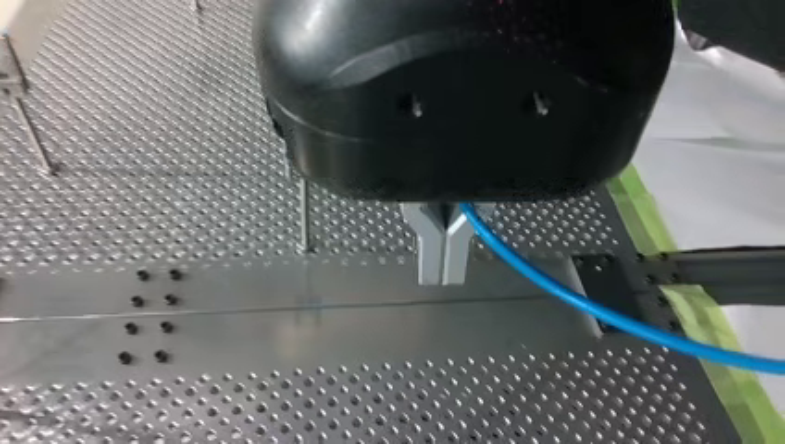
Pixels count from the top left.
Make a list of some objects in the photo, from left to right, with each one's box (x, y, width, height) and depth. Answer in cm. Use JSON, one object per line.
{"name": "metal rod", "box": [13, 96, 43, 80], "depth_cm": 62.0}
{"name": "metal rod", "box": [300, 178, 11, 75], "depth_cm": 59.6}
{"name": "green tape", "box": [607, 166, 178, 278], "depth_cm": 52.1}

